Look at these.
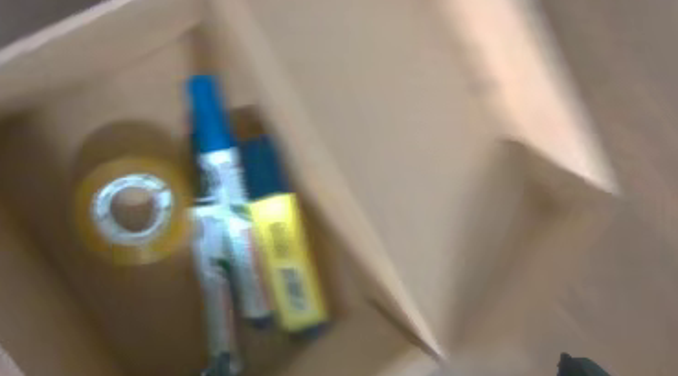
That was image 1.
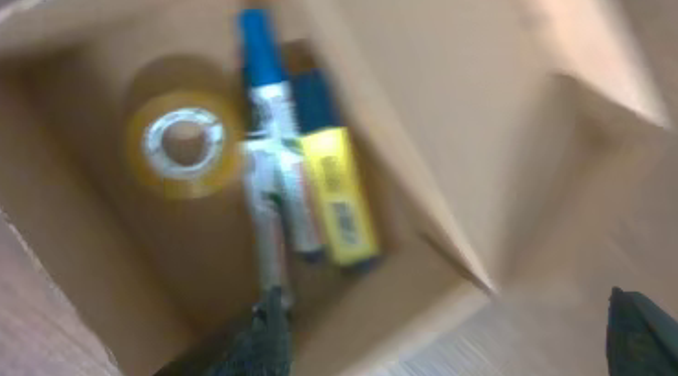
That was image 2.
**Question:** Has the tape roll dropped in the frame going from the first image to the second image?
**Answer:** No

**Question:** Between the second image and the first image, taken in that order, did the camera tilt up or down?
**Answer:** Up

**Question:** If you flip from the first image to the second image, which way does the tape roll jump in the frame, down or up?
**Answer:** Up

